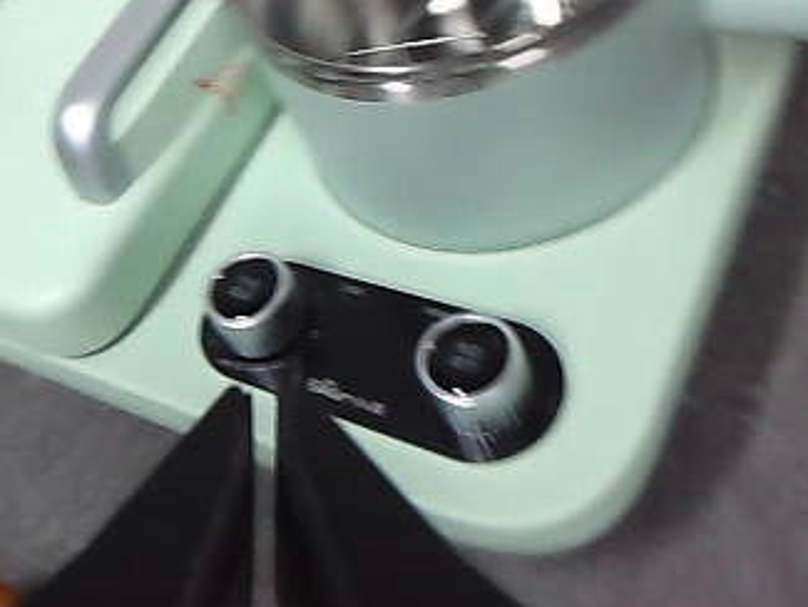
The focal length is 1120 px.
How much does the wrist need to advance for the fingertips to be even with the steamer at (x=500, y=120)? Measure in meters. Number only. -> 0.214
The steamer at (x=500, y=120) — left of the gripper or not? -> no
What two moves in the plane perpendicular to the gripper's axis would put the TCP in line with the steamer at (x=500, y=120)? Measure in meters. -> 0.072 to the right; 0.041 down
